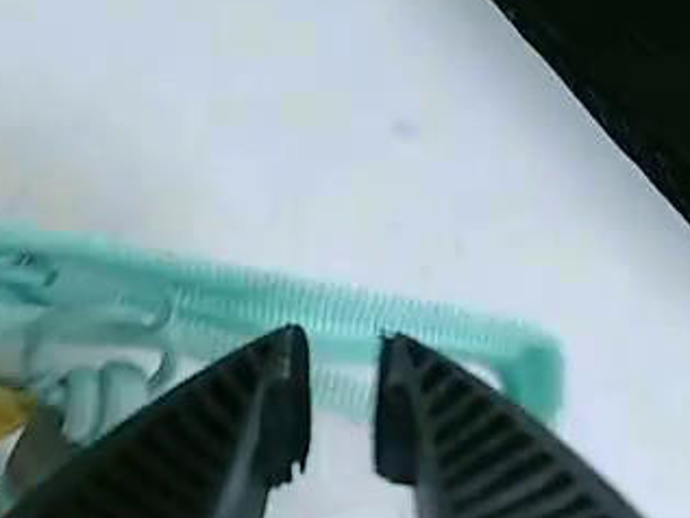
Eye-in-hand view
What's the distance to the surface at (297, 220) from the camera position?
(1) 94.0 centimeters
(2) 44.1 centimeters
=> (2)
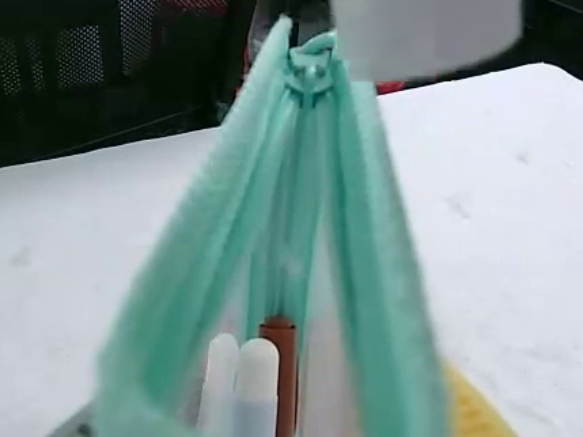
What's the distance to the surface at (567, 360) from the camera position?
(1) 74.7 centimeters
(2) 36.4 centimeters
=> (2)
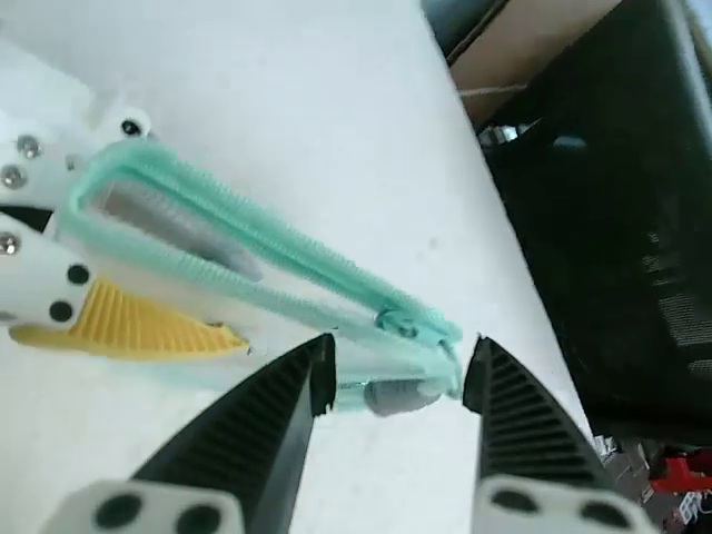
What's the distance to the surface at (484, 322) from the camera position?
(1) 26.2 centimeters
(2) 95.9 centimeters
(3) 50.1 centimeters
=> (3)
